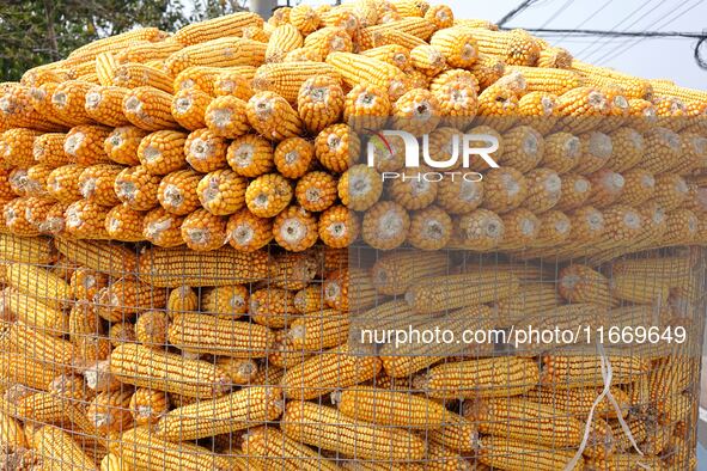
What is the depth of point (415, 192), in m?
2.29
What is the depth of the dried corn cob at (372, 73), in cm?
256.1
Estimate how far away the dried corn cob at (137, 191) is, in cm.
240.6
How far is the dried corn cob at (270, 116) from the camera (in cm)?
227.1
